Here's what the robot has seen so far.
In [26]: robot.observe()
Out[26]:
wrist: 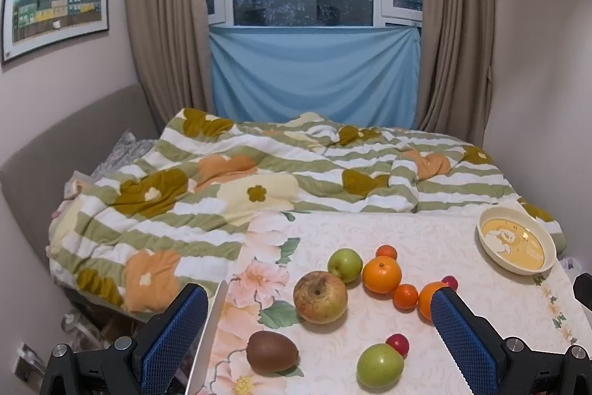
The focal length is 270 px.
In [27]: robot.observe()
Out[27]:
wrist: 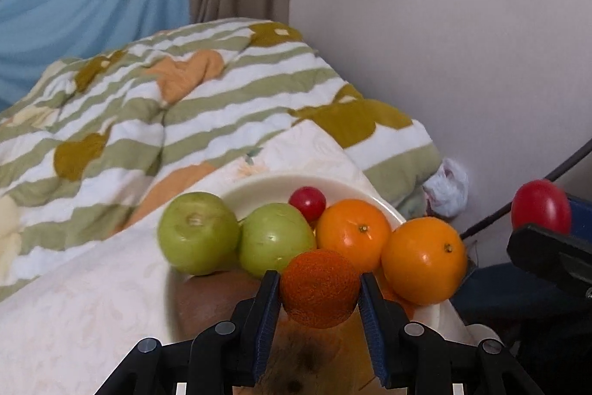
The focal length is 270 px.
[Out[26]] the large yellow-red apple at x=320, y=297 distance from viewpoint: 32.2 centimetres.
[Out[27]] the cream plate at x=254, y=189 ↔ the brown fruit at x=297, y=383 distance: 14.7 centimetres.
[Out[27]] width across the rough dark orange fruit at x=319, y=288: 3.3 centimetres.
